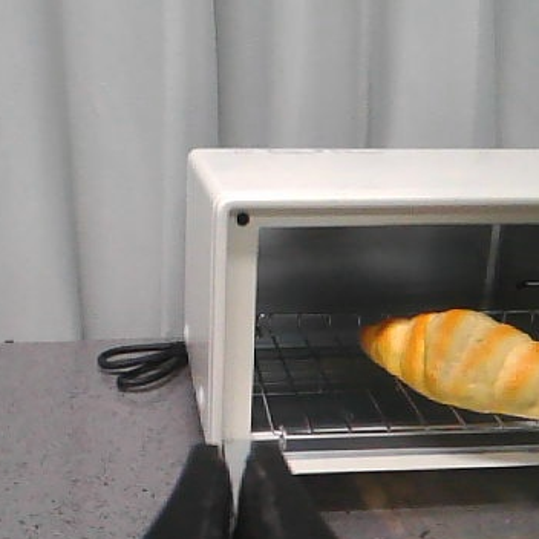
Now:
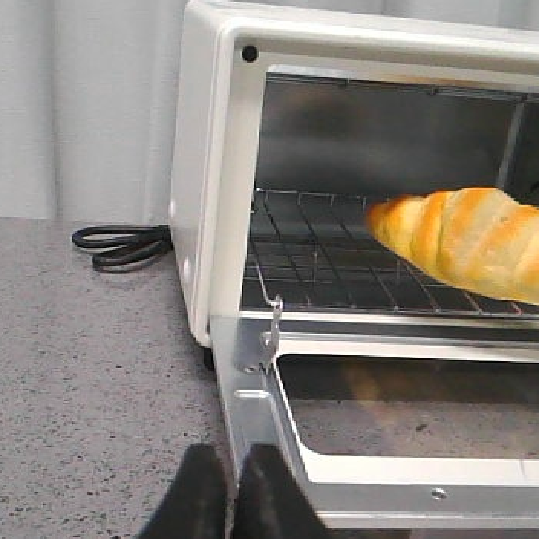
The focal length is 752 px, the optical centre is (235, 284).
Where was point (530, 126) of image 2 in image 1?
[509, 234]
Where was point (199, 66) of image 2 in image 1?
[201, 218]
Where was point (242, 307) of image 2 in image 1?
[253, 429]
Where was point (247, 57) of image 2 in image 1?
[240, 222]
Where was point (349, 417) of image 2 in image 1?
[358, 528]
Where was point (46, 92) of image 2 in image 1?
[68, 228]
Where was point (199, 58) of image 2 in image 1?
[201, 211]
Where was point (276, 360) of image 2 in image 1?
hidden
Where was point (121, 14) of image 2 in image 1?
[131, 155]
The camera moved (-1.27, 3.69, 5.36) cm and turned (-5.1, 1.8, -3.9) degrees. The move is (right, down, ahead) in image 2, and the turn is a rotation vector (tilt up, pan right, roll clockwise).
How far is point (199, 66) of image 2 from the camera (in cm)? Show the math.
Same point in image 1: (201, 218)
Lens distortion: small
With the camera's turn undone = (201, 218) rotated by (5.1, -1.8, 3.9) degrees = (184, 147)
Disparity in y = 147 - 66 = 81 px
Pixels from centre = 147 - 284 = -137 px
Depth = (focal length · move down - pixels from centre · move ahead) / disparity = (752 · 3.69 - (-137) · 5.36) / 81 = (2774.88 - (-734.32)) / 81 = 3509.2 / 81 = 43.3 cm
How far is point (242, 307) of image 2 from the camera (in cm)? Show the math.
Same point in image 1: (253, 429)
Lens distortion: small
With the camera's turn undone = (253, 429) rotated by (5.1, -1.8, 3.9) degrees = (222, 361)
Disparity in y = 361 - 307 = 54 px
Pixels from centre = 361 - 284 = 77 px
Depth = (focal length · move down - pixels from centre · move ahead) / disparity = (752 · 3.69 - 77 · 5.36) / 54 = (2774.88 - 412.72) / 54 = 2362.16 / 54 = 43.7 cm
